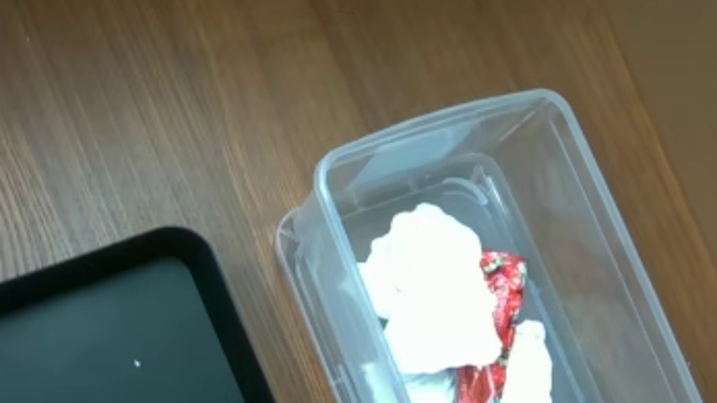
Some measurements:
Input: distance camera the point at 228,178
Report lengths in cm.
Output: 45.9
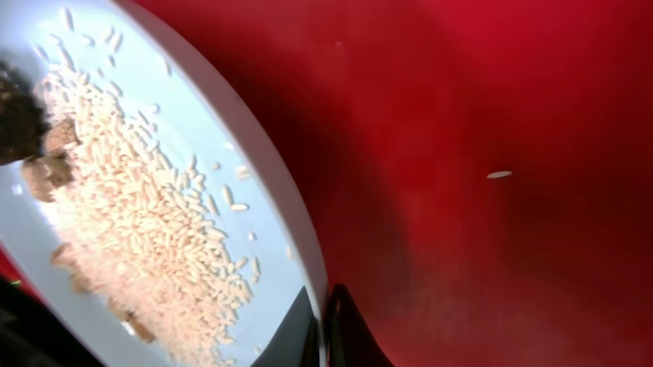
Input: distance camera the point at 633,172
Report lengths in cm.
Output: 9.6
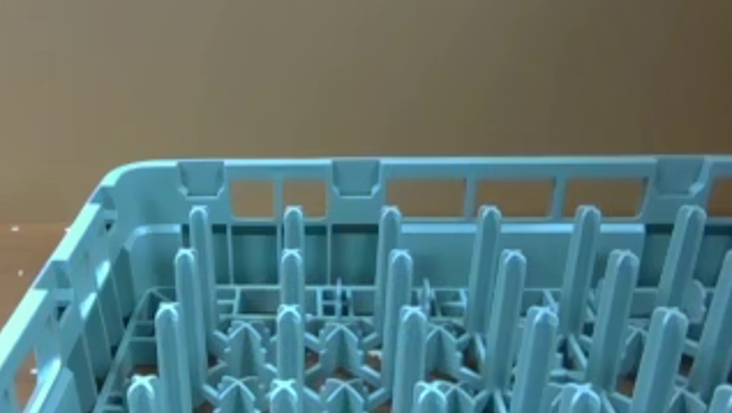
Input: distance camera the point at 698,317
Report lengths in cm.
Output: 45.3
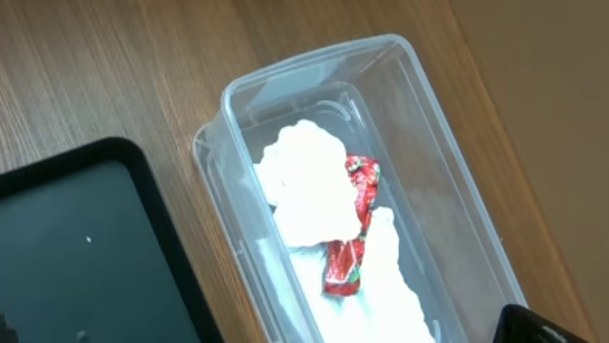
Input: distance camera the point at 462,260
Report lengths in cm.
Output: 48.5
